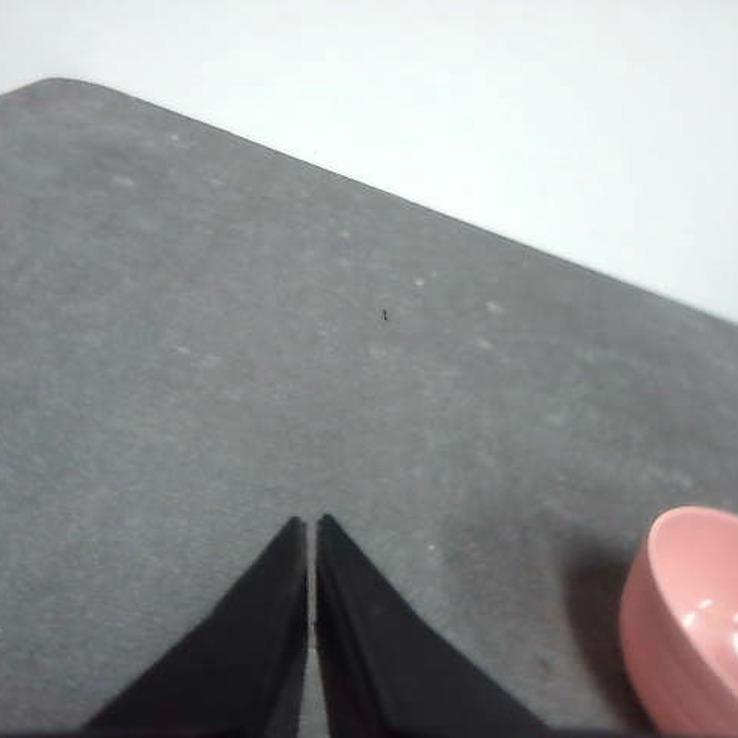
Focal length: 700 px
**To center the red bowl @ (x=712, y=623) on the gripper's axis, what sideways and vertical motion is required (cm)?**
17.4 cm to the right; 14.1 cm down

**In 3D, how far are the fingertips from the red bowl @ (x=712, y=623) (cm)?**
26.7 cm

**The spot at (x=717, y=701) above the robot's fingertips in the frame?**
no

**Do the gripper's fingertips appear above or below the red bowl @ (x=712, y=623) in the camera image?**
above

